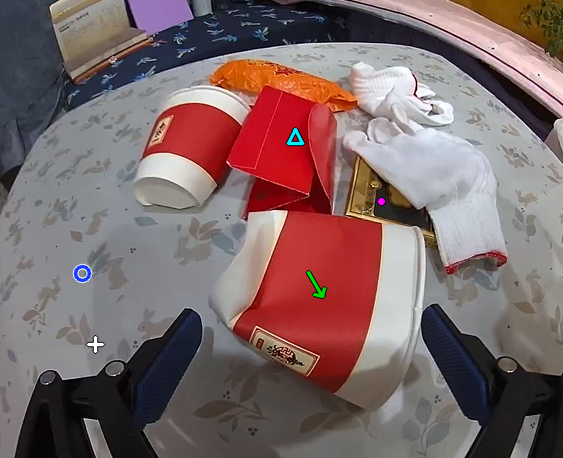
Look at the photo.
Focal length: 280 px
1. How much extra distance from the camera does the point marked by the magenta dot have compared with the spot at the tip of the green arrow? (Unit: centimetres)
The point marked by the magenta dot sits 4.9 cm further back.
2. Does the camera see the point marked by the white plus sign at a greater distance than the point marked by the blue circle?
No
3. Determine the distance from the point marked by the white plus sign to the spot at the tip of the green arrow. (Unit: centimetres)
Around 13.7 cm.
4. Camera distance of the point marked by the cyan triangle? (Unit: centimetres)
That's 15.7 cm.
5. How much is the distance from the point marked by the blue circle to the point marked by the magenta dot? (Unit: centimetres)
Roughly 20.5 cm in a straight line.
